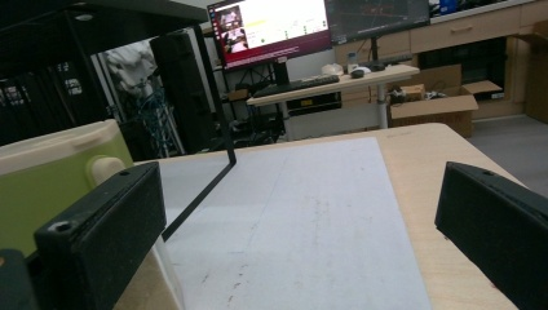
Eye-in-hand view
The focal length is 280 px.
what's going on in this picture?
a robot gripper's two dark fingers are open over a wooden table covered with white paper, with a green and cream container on the left and a desk with monitors in the background.

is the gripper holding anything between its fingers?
no, nothing between them

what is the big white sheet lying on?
a light wooden table

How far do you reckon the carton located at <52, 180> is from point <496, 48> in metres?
2.84

